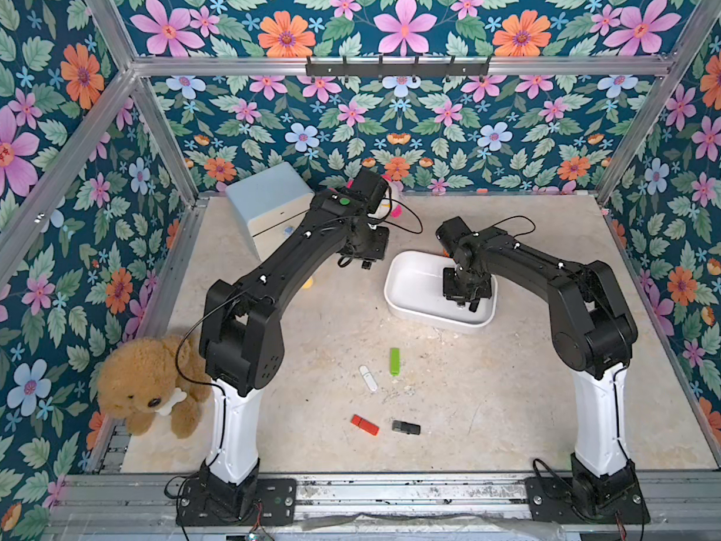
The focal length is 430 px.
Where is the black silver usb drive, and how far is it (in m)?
(401, 426), 0.831 m
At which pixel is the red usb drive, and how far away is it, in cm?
(369, 427), 83.1 cm
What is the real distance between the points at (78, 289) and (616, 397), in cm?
94.1
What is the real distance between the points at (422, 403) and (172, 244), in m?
0.78
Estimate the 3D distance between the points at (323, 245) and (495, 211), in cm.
71.9
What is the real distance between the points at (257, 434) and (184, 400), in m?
0.15
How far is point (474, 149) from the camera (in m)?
1.16
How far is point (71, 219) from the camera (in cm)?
80.6
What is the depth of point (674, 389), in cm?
89.1
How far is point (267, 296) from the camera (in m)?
0.53
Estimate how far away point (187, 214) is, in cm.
124.6
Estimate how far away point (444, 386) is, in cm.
88.5
